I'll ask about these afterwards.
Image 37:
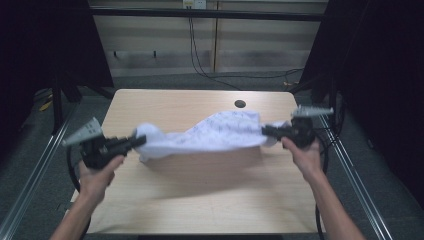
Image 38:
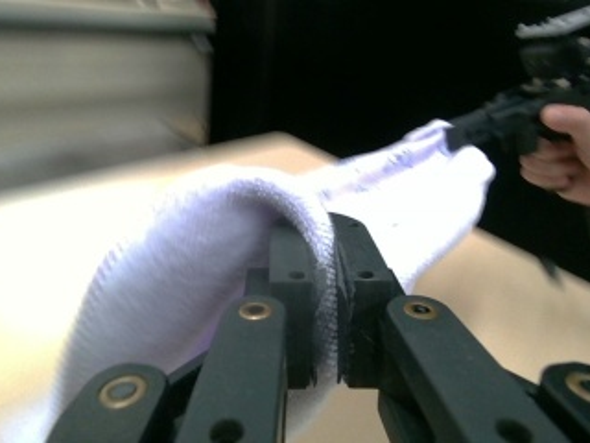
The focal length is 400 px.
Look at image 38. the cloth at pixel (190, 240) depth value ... 11.4 cm
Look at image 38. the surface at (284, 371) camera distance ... 5.9 cm
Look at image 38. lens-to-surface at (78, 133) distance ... 154.9 cm
